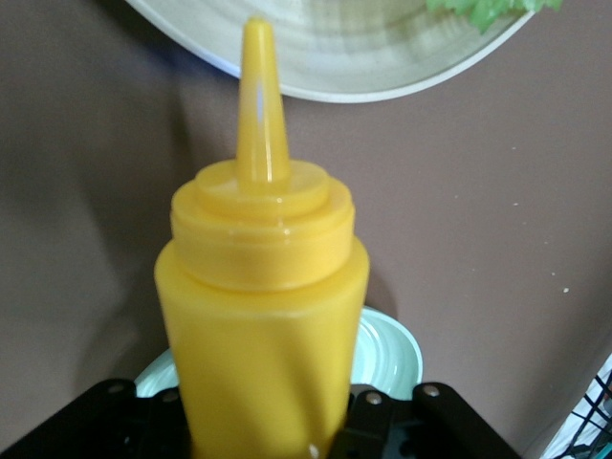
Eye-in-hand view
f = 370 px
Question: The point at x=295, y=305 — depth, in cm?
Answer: Roughly 7.8cm

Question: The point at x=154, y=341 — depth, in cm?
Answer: Roughly 19.2cm

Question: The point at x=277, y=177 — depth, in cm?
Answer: Roughly 8.1cm

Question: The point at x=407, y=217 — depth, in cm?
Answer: Roughly 21.1cm

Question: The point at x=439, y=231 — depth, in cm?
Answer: Roughly 22.7cm

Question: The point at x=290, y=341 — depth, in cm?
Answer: Roughly 7.9cm

